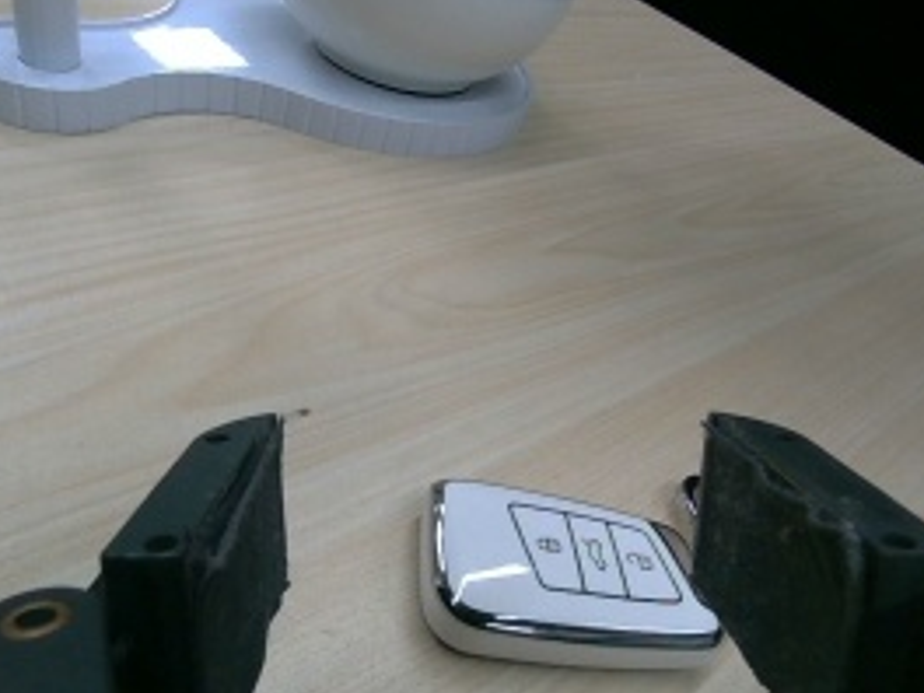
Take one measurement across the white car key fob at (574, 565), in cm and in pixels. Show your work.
Actual span ≈ 3.6 cm
Opposite edges: (560, 663), (583, 507)
Span in pixels = sqrt((583 - 560)^2 + (663 - 507)^2) = 158 px
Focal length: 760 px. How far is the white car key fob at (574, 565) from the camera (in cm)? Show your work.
Depth = focal length * actual span / span in pixels = 760 * 3.6 / 158 = 17.3 cm
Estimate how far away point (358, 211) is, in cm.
27.1
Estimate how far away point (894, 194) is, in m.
0.440
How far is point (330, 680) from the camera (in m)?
0.149
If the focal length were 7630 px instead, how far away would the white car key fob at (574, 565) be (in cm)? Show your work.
Depth = focal length * actual span / span in pixels = 7630 * 3.6 / 158 = 173.8 cm
